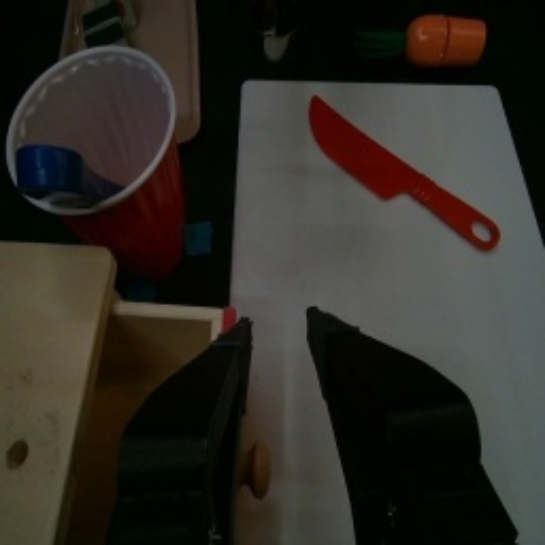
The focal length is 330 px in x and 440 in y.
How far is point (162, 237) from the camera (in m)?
0.210
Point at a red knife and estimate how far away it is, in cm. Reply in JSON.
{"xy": [375, 167], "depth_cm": 28.2}
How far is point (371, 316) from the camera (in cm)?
23.9
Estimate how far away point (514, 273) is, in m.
0.252
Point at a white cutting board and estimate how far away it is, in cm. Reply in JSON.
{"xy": [307, 233], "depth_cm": 26.2}
